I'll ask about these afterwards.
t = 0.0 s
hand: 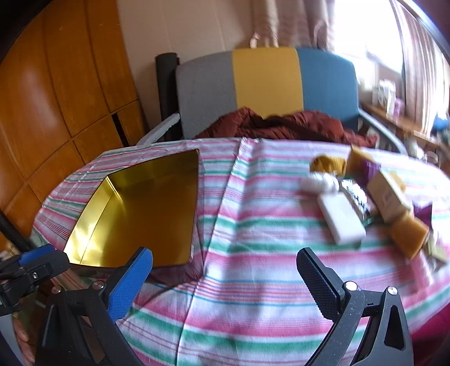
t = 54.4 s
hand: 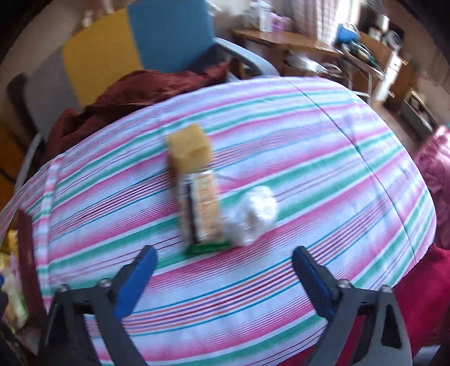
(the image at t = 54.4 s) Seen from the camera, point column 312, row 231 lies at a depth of 0.198 m.
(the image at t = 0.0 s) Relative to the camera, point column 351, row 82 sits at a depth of 0.635 m.
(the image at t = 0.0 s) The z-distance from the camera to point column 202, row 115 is 0.990 m.
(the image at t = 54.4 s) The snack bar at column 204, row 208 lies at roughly 0.203 m from the camera.
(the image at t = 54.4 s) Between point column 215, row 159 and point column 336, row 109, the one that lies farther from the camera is point column 336, row 109.
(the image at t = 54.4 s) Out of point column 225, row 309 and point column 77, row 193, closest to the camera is point column 225, row 309.
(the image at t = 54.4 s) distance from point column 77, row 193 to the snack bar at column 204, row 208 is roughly 0.266 m
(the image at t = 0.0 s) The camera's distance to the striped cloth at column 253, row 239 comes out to 0.247 m.
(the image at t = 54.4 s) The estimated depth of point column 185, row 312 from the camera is 0.164 m.
